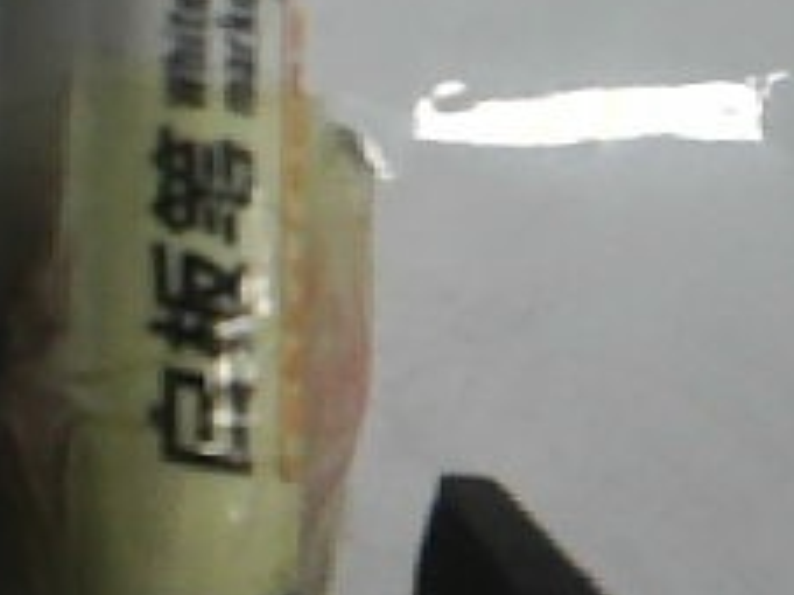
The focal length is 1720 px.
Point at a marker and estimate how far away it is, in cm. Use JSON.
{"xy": [194, 120], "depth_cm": 9.9}
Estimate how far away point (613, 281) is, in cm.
15.3
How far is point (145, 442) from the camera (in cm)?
9.9
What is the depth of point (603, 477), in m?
0.155
